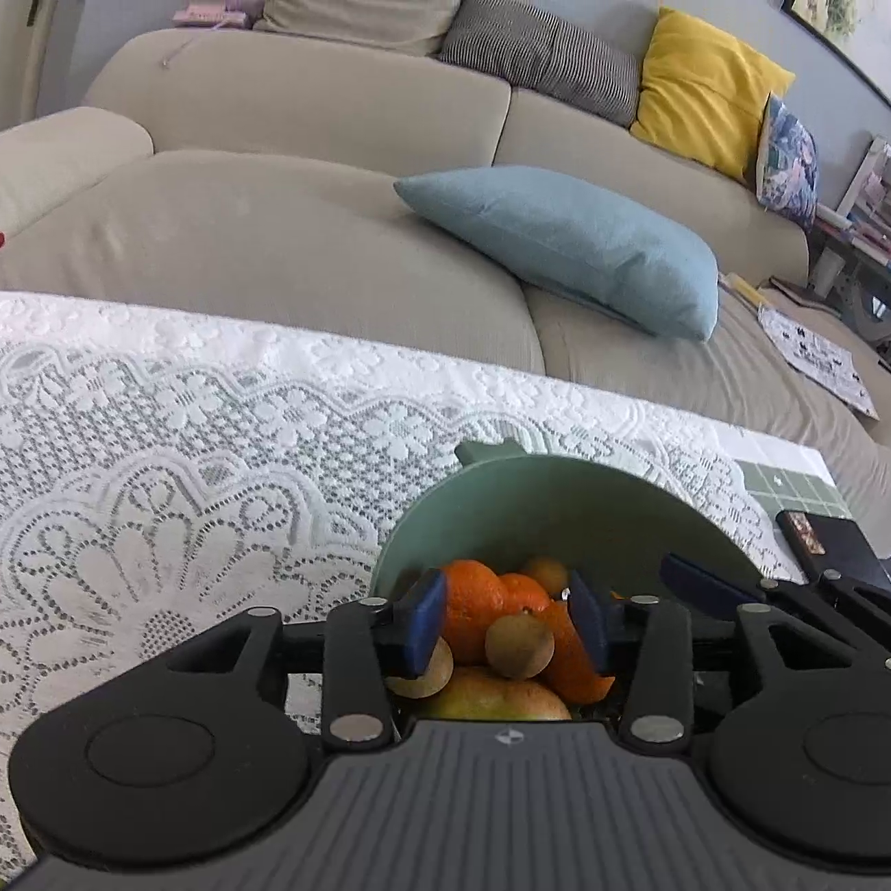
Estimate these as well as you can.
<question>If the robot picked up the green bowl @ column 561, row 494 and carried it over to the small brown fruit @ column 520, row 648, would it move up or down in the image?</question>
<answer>Down</answer>
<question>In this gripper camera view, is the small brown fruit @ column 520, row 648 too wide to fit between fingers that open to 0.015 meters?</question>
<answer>Yes</answer>
